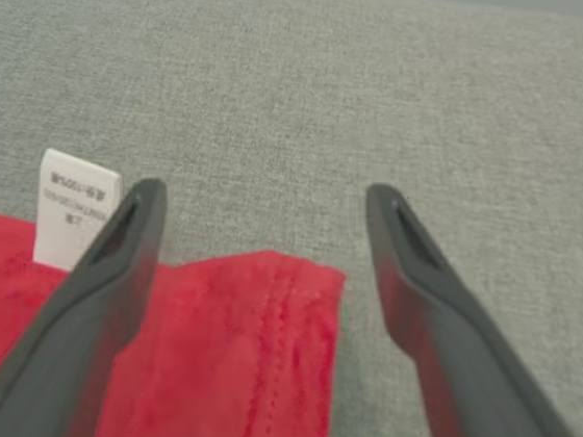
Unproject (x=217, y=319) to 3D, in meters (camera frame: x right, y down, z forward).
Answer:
(-0.017, 0.023, 0.118)

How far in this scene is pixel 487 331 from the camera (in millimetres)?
78

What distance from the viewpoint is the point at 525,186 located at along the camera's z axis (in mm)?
169

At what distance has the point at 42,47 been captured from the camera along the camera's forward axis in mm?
189

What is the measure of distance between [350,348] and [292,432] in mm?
34

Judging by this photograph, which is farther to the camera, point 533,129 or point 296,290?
point 533,129

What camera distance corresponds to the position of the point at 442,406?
0.242 feet

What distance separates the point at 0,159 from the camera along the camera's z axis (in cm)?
15.5

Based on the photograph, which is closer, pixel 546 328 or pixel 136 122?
pixel 546 328

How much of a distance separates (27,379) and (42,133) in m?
0.120

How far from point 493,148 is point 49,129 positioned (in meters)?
0.152

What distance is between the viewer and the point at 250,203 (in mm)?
155

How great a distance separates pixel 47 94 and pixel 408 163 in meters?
0.128

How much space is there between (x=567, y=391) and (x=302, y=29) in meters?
0.162

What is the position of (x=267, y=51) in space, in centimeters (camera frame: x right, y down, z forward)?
(-1.0, -6.8, 20.0)

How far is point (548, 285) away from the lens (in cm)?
14.9

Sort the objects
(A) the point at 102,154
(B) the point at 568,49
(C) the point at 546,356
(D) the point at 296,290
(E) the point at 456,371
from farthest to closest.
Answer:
(B) the point at 568,49 > (A) the point at 102,154 > (C) the point at 546,356 > (D) the point at 296,290 > (E) the point at 456,371

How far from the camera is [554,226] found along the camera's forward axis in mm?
161

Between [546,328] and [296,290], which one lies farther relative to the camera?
[546,328]

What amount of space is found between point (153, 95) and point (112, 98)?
0.014 meters

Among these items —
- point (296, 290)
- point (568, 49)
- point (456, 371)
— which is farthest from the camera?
point (568, 49)

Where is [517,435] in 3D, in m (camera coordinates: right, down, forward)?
(0.028, 0.027, 0.066)

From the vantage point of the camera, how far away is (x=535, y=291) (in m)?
0.148
